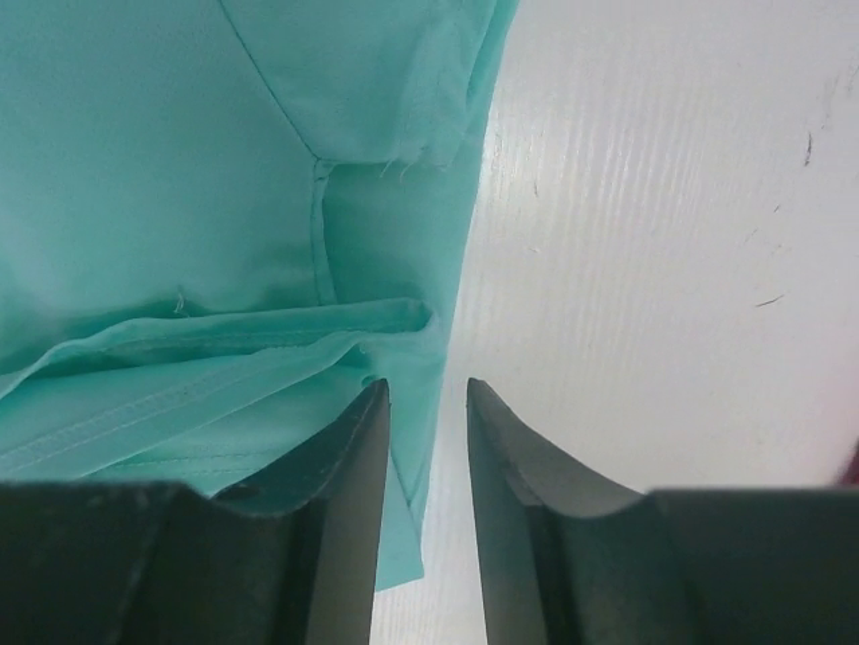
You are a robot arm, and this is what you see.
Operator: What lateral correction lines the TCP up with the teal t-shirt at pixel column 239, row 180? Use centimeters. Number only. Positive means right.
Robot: -5.8
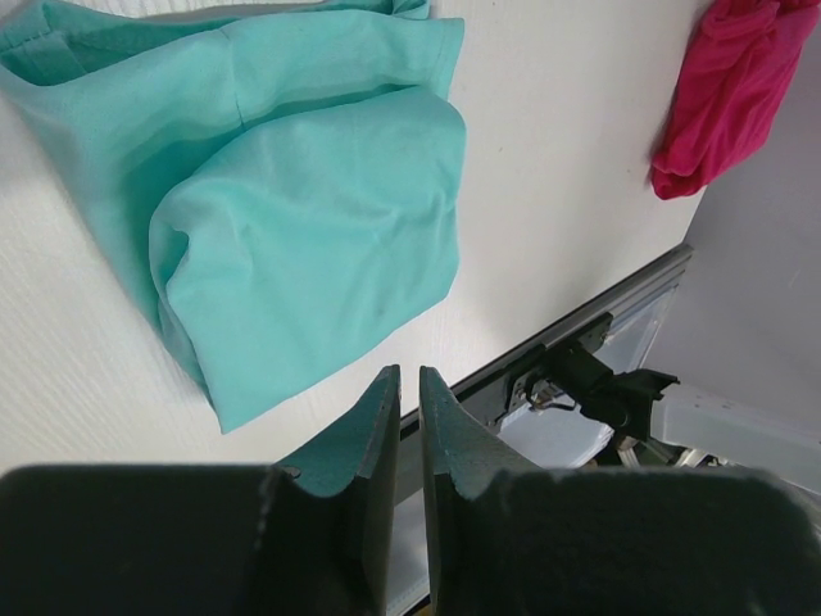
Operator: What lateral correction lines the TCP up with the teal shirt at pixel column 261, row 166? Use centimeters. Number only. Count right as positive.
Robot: -6.7
